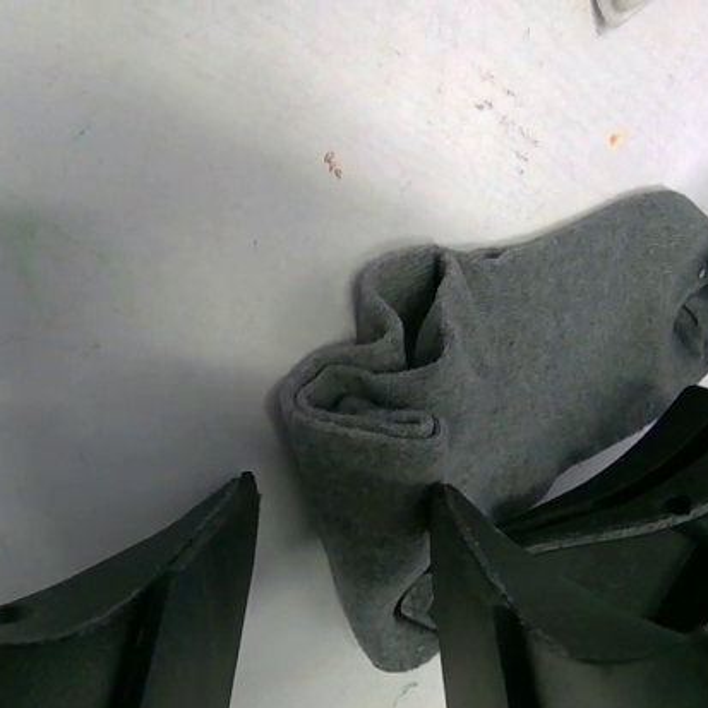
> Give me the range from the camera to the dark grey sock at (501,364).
From the viewpoint of this photo, the dark grey sock is 8 inches away.
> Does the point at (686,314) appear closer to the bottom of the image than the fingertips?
No.
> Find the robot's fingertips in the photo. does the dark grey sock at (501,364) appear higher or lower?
The dark grey sock at (501,364) is higher in the photo.
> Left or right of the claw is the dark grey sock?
Relative to the end effector, the dark grey sock falls on the right.
